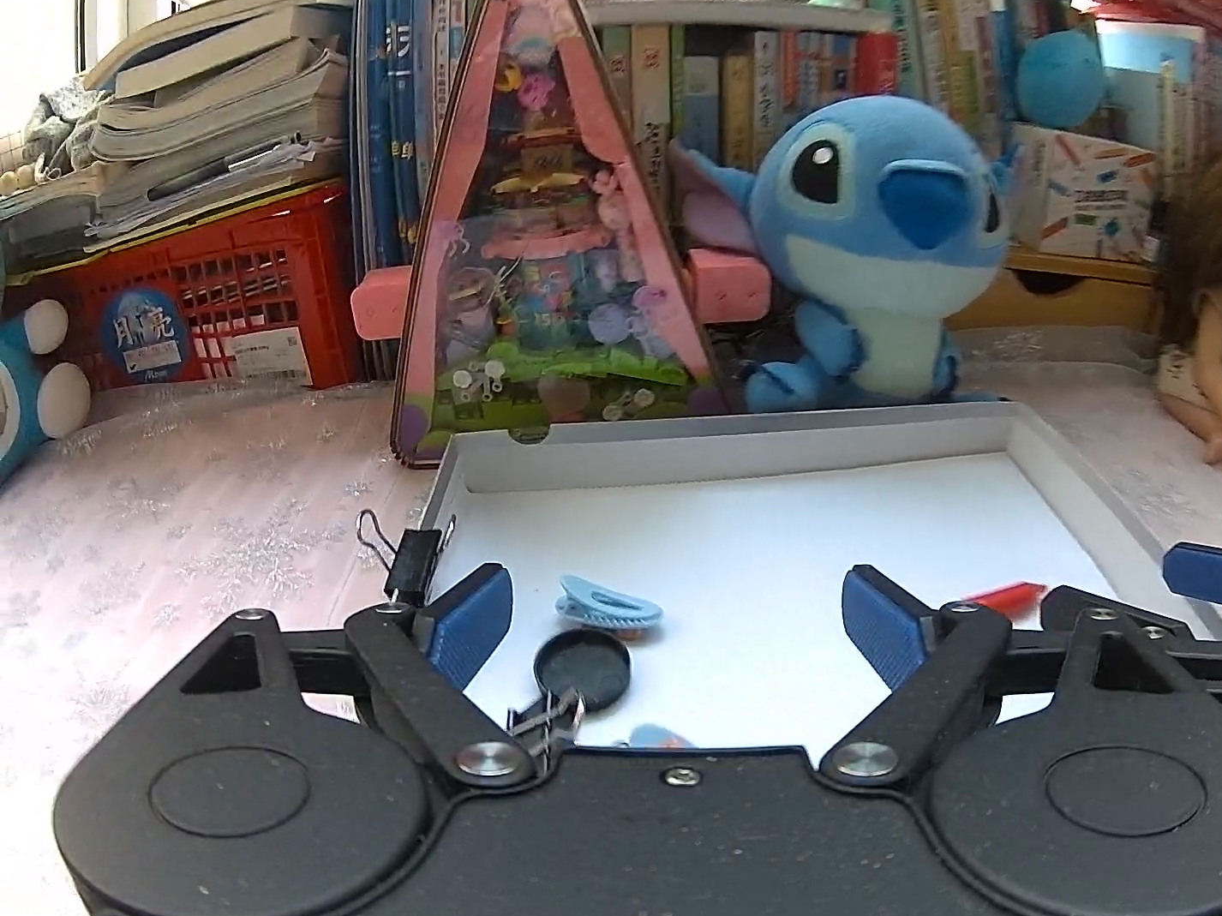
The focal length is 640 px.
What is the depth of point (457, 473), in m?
0.28
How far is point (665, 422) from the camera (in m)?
0.30
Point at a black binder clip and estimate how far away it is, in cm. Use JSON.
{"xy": [412, 565], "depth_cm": 20.9}
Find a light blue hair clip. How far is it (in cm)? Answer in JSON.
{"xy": [606, 607], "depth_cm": 22.2}
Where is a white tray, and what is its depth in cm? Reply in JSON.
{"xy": [1070, 470], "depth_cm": 27.5}
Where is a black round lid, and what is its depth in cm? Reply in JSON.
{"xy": [582, 667], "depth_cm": 20.7}
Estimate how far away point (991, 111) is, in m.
0.42
